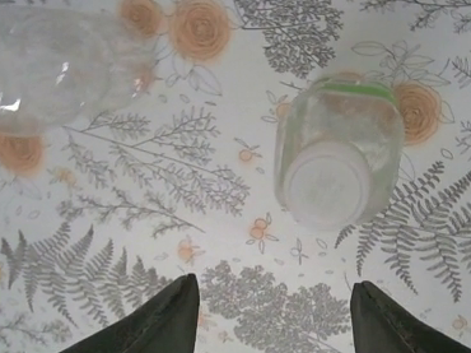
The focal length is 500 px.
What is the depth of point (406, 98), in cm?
31.9
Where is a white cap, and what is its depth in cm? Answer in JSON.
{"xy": [329, 180], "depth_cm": 18.3}
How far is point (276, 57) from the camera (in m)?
0.325
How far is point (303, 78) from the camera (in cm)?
32.6
